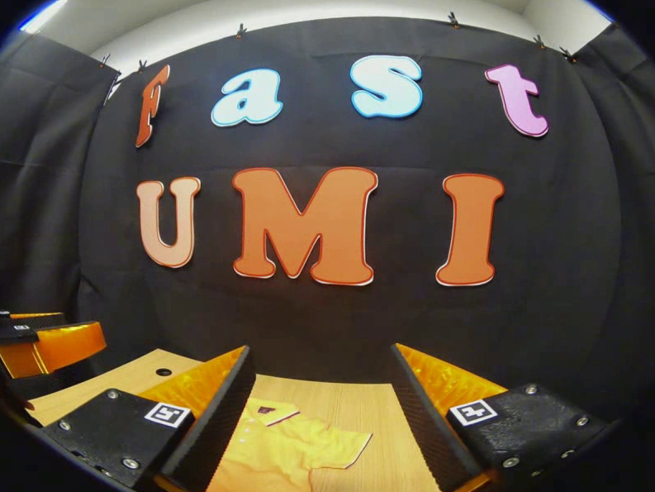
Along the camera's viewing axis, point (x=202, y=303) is 27.3 inches out.
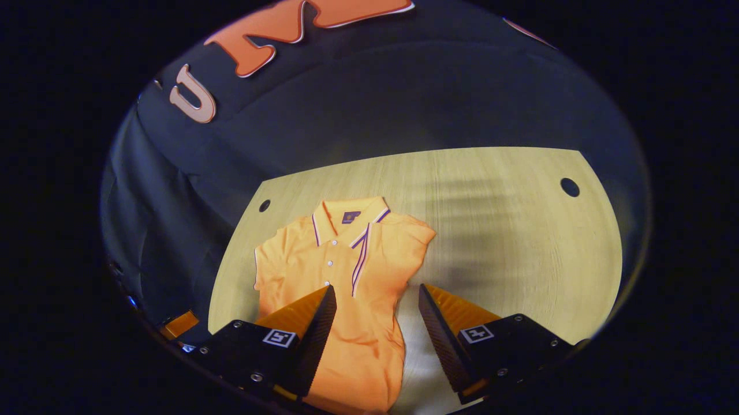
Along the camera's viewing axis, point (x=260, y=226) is 19.1 inches out.
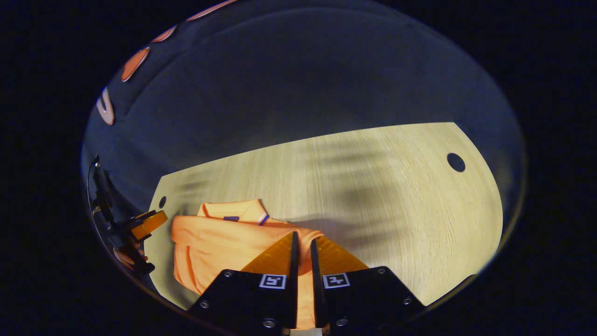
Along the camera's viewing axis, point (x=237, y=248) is 7.5 inches out.
